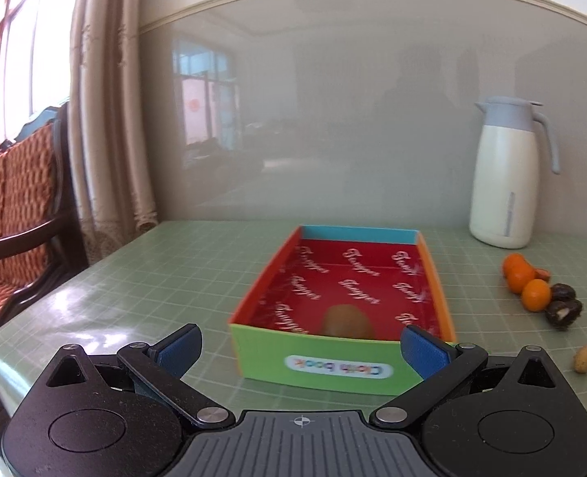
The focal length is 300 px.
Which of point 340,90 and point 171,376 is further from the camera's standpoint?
point 340,90

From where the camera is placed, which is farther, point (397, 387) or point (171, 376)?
point (397, 387)

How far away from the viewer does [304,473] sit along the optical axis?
4.2 centimetres

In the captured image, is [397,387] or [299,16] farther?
[299,16]

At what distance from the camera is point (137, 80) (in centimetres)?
58.6

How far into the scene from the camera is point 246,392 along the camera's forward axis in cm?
21.4

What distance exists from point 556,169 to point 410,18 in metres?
0.393

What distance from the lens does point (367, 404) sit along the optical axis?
0.635ft

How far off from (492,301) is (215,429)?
0.357 m

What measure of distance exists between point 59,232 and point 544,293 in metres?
0.961

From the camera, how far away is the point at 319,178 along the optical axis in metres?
0.612

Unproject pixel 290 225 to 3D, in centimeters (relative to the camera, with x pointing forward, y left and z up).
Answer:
(59.3, 0.7, 2.5)

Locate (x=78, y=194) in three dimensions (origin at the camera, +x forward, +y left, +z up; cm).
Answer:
(59.4, 51.4, 11.2)

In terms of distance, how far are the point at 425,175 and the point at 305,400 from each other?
494 mm

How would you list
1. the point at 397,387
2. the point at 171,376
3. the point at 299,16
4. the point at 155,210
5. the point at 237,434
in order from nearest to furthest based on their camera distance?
the point at 237,434, the point at 171,376, the point at 397,387, the point at 299,16, the point at 155,210

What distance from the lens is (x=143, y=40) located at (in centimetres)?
60.5

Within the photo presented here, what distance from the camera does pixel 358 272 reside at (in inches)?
15.53

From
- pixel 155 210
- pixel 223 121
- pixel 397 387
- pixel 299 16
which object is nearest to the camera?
pixel 397 387

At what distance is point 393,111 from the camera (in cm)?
52.9

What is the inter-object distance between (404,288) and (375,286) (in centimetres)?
3.6

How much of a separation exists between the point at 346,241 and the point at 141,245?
0.392 m

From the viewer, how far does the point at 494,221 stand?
0.430m

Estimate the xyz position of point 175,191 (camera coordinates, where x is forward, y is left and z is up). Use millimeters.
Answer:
(712, 294, 119)
